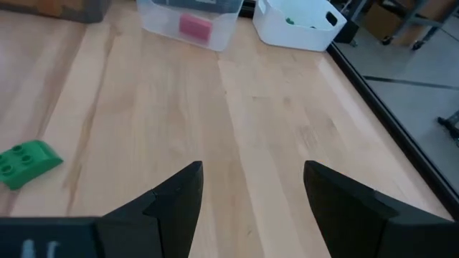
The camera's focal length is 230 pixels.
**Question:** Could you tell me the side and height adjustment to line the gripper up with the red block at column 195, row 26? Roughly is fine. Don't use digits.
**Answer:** left by eight centimetres; up by nine centimetres

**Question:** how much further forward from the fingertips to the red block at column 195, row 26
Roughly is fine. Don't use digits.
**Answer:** thirty-six centimetres

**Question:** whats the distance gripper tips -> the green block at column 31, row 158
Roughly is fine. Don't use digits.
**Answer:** twenty-two centimetres

